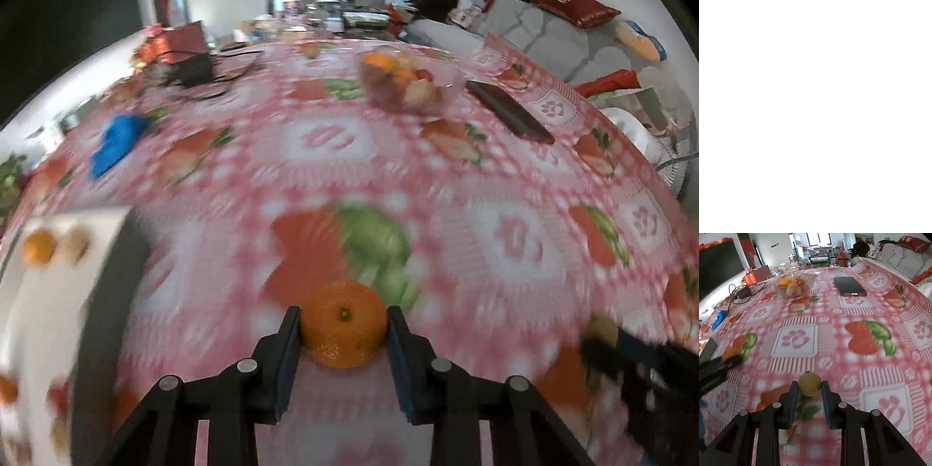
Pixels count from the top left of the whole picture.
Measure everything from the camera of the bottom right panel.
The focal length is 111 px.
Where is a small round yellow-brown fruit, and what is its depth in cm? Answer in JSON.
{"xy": [810, 384], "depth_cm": 10.9}
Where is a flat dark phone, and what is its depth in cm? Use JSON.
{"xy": [849, 286], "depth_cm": 26.3}
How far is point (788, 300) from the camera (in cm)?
28.0
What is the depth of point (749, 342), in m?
0.21
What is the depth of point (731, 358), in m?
0.15
